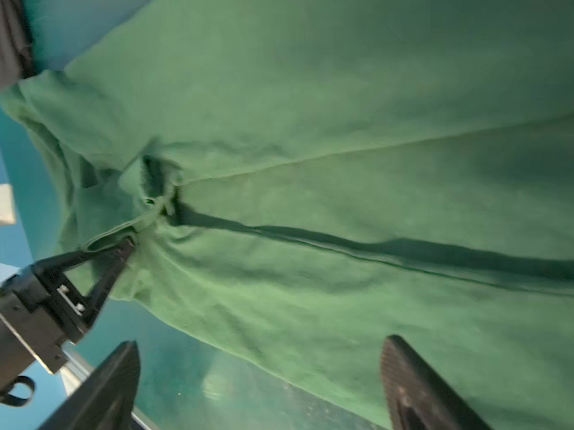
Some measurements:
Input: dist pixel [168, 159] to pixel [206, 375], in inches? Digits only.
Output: 8.0
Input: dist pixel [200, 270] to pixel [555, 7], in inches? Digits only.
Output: 9.2
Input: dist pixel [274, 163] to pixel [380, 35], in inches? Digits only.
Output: 3.2
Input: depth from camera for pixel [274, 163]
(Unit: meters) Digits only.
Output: 0.177
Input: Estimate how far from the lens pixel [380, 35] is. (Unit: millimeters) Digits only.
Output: 132
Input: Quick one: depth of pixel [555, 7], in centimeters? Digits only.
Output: 10.7
